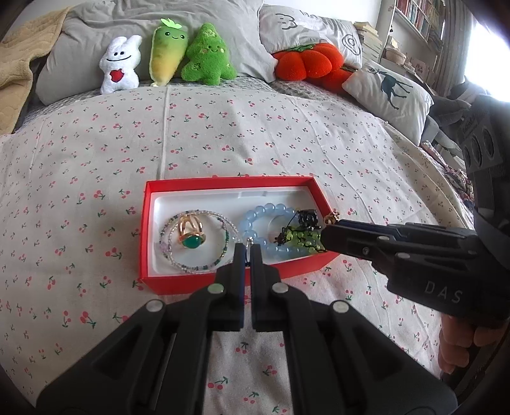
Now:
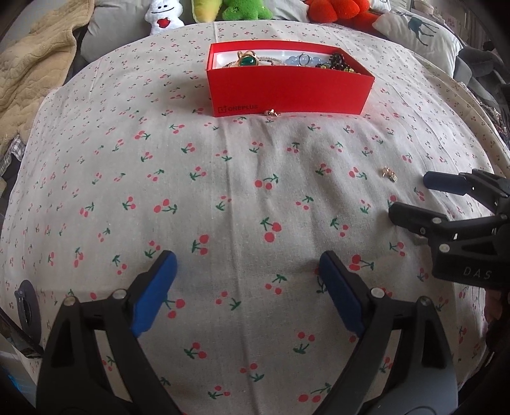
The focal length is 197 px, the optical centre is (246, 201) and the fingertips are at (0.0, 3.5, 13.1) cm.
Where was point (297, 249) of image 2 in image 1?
out of view
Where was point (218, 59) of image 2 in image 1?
[156, 211]
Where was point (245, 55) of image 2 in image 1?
[188, 232]
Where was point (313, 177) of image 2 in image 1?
[260, 376]
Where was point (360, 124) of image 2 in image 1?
[318, 296]
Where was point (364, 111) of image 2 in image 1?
[325, 263]
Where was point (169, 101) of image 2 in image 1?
[104, 259]
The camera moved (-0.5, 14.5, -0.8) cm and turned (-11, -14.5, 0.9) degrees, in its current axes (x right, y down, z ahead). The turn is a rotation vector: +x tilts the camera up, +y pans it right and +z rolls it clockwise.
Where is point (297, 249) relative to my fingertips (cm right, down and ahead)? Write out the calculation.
Same point in image 1: out of view, so can't triangulate
Depth by eye ≈ 11.5 cm
Right of the camera ≈ 3.1 cm
Down from the camera ≈ 3.0 cm
From the fingertips = (right, down, depth) - fingertips = (3.1, 3.0, 11.5) - (0.0, 3.5, 13.1) = (3.1, -0.5, -1.6) cm
Would the fingertips close on that exact spot? maybe
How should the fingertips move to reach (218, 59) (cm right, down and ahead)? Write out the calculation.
Same point in image 1: (156, 211)
Lens distortion: too large to triangulate
Depth by eye ≈ 18.7 cm
Right of the camera ≈ -3.3 cm
Down from the camera ≈ -16.7 cm
From the fingertips = (right, down, depth) - fingertips = (-3.3, -16.7, 18.7) - (0.0, 3.5, 13.1) = (-3.3, -20.2, 5.6) cm
Would the fingertips close on that exact spot? no
